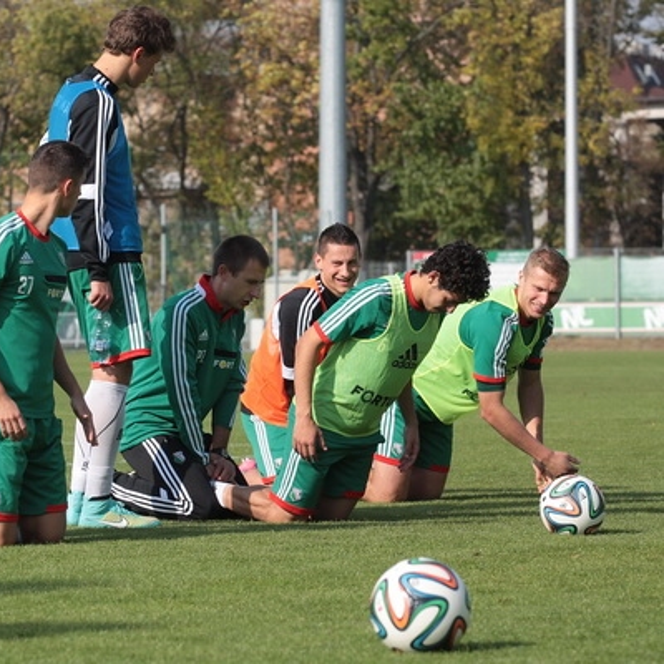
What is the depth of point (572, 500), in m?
15.958
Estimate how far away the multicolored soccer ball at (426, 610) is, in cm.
1054.7
